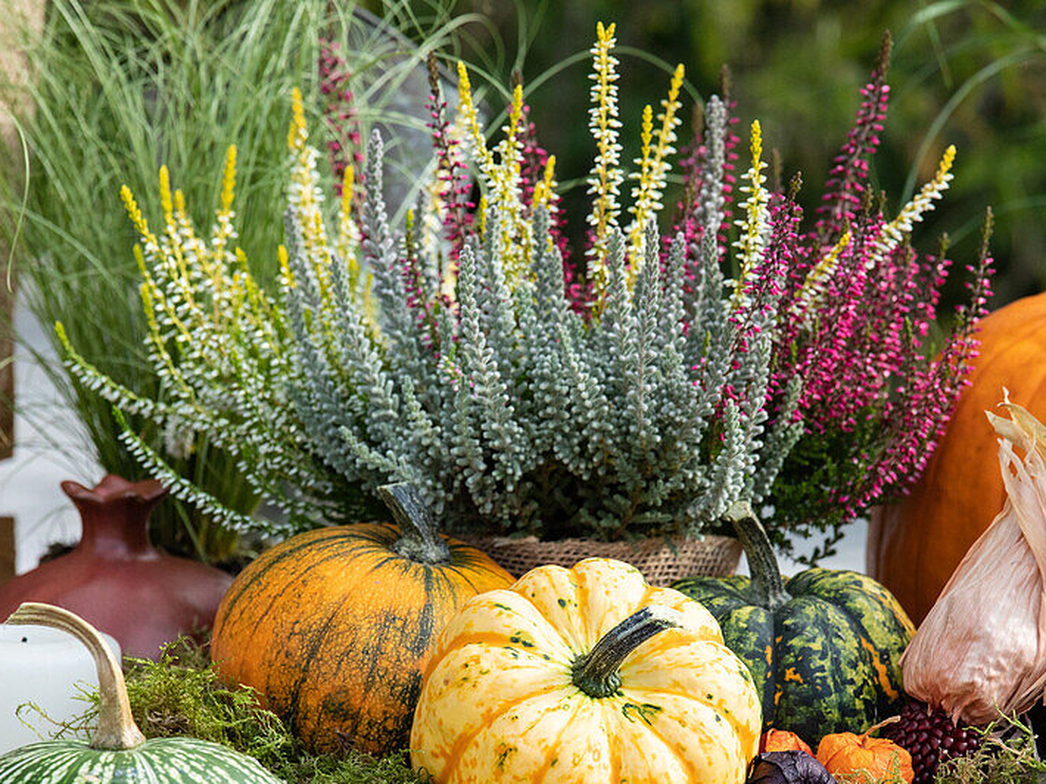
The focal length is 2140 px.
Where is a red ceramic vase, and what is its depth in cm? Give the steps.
Location: (120, 575)
Endpoints: (13, 578), (217, 600)
Span in pixels = √((217 − 13)² + (600 − 578)²) = 205 px
Actual span ≈ 9.2 cm
Depth = focal length × actual span ÷ span in pixels = 2140 × 9.2 ÷ 205 = 96.0 cm
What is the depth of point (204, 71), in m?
1.05
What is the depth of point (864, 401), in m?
0.92
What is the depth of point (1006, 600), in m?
0.84
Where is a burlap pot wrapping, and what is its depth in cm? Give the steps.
Location: (635, 553)
Endpoints: (464, 537), (735, 560)
Span in pixels = √((735 − 464)² + (560 − 537)²) = 272 px
Actual span ≈ 11.7 cm
Depth = focal length × actual span ÷ span in pixels = 2140 × 11.7 ÷ 272 = 92.1 cm
